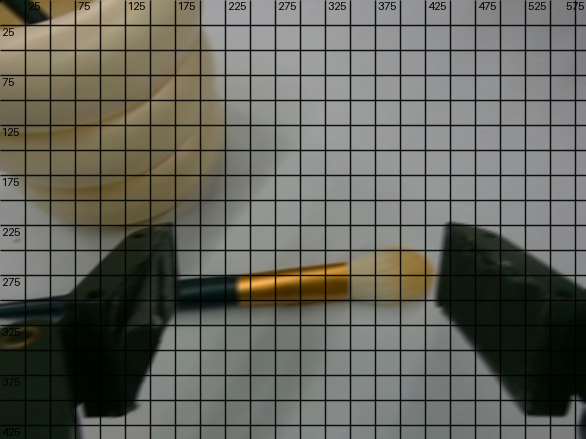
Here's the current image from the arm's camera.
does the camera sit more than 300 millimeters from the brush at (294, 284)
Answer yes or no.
no
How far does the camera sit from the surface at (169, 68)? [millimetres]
128 millimeters
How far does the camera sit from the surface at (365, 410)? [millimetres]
146 millimeters
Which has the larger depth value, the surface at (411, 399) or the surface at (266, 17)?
the surface at (266, 17)
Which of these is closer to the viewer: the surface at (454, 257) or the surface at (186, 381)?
the surface at (454, 257)
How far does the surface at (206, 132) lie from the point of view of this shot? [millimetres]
173 millimeters
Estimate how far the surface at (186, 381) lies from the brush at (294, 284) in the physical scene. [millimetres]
55 millimeters
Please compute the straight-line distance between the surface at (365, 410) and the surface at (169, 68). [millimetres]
138 millimeters
